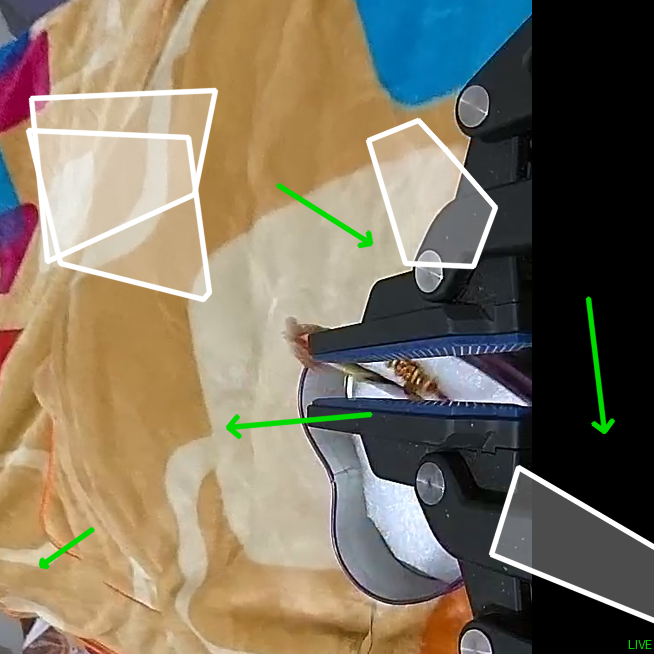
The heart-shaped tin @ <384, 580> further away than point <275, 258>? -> No
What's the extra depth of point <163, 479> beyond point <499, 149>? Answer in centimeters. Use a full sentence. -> The additional distance from the camera to point <163, 479>, beyond point <499, 149>, is 21.7 centimetres.
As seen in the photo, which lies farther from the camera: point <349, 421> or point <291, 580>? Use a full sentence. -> Of point <349, 421> and point <291, 580>, the more distant from the viewpoint is point <291, 580>.
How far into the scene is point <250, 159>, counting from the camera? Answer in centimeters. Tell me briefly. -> The scene depth at point <250, 159> is 24.7 centimetres.
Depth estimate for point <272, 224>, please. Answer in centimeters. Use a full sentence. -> The estimated depth of point <272, 224> from the camera is 24.2 centimetres.
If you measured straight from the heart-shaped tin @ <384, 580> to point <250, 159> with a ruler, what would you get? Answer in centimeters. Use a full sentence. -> The Euclidean distance from the heart-shaped tin @ <384, 580> to point <250, 159> measures 19.2 centimetres.
